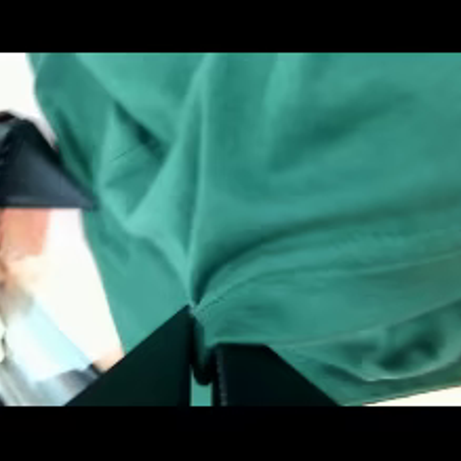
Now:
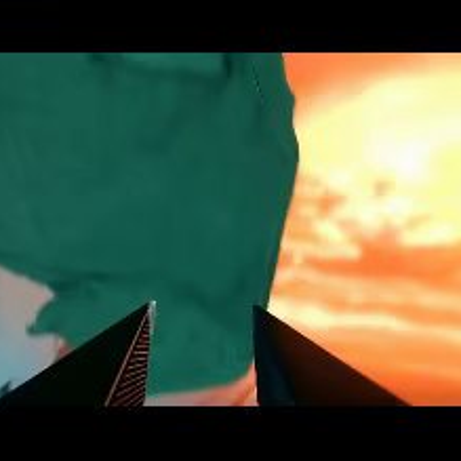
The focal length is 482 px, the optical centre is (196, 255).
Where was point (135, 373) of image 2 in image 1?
on the gripper
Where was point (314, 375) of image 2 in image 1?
on the gripper
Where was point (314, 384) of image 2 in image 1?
on the gripper
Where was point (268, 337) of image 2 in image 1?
on the gripper
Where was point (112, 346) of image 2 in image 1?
on the gripper
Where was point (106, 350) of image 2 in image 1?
on the gripper
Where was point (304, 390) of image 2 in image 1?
on the gripper
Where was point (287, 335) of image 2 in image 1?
on the gripper
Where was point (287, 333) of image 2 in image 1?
on the gripper
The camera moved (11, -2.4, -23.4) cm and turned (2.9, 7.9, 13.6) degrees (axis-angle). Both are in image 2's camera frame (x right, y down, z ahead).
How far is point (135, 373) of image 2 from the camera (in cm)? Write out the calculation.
In image 1: it moves with the camera, so can't triangulate
Depth ≈ 14.2 cm
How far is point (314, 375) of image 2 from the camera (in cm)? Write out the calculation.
In image 1: it moves with the camera, so can't triangulate
Depth ≈ 11.4 cm
